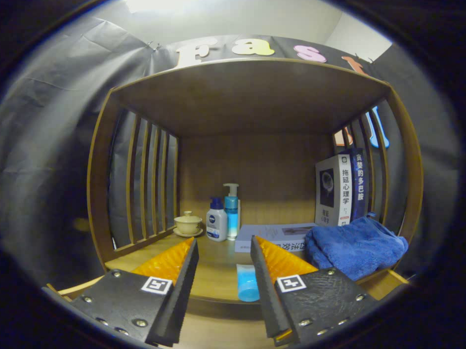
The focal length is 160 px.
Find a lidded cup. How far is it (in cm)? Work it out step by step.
Location: (188, 223)
Endpoints: (174, 224), (203, 224)
Size in the image = 203 - 174 = 29 px
Real size: about 8.3 cm
Distance = focal length * real size / size in the image = 160 * 8.3 / 29 = 45.8 cm
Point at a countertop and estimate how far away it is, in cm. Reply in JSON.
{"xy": [212, 270], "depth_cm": 25.6}
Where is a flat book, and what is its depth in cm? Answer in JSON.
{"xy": [274, 235], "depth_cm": 37.0}
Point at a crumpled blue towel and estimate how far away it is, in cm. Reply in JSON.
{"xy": [353, 248], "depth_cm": 17.6}
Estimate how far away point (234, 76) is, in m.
0.241
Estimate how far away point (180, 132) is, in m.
0.523
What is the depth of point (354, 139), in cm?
33.4
